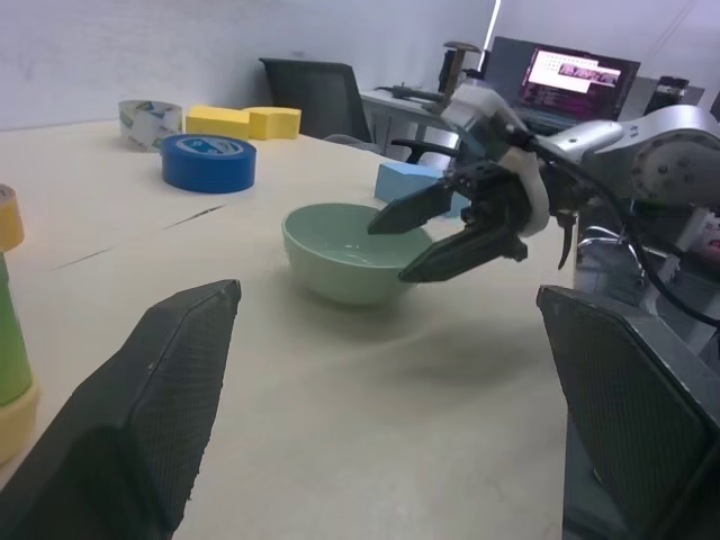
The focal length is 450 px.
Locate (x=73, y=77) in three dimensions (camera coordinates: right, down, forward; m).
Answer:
(-0.417, -0.285, 0.639)

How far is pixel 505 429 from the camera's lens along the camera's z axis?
260mm

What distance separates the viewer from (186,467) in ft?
0.232

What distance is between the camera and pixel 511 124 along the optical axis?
288 millimetres

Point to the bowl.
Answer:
(343,253)

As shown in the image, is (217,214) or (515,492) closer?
(515,492)

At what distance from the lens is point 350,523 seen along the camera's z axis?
19.7 cm

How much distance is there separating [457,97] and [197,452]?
0.272 metres

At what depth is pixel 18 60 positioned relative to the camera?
0.575m

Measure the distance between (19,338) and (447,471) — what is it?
0.205 metres

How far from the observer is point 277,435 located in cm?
23.2

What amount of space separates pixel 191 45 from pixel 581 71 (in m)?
1.322

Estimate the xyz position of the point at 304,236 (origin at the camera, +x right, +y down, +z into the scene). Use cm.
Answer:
(-4.7, -3.0, 38.0)

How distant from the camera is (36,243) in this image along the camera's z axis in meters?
0.355

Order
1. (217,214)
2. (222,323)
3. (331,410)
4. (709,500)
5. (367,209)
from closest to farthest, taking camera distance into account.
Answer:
(709,500) → (222,323) → (331,410) → (367,209) → (217,214)

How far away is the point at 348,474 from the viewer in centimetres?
21.8

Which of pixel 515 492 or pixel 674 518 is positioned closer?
pixel 674 518

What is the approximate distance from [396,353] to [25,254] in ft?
0.969
